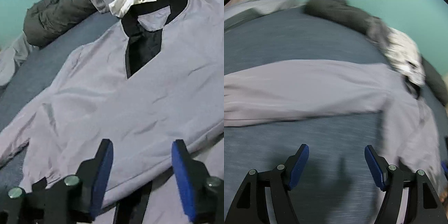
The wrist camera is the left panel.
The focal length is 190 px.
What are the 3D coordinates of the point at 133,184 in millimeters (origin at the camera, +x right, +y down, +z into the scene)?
(21, 78, 195)

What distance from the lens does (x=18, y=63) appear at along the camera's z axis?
1.22 m

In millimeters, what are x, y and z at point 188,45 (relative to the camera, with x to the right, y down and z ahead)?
(119, -105, 272)

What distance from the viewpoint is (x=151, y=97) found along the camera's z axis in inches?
10.05

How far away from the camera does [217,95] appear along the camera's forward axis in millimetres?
190

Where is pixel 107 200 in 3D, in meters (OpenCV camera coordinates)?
(-0.009, 0.099, 0.201)

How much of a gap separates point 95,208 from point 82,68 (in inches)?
15.40

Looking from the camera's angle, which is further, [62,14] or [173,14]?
[62,14]

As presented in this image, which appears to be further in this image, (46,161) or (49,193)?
(46,161)

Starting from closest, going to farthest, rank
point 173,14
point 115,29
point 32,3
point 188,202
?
point 188,202
point 173,14
point 115,29
point 32,3

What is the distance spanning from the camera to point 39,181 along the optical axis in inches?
11.52

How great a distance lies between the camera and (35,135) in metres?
0.37

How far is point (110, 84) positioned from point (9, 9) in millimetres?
1579

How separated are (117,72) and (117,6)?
32.6 centimetres

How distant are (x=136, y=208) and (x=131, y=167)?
0.160ft

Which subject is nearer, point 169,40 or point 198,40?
point 198,40

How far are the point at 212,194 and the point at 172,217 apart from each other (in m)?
0.10

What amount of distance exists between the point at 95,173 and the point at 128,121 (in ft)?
0.56

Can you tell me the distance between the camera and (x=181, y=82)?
239 millimetres

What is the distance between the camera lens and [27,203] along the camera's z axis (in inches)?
2.97

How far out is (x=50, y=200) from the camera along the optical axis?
0.233ft

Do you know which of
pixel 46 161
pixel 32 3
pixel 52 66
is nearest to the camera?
pixel 46 161

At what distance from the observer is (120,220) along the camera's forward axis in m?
0.18
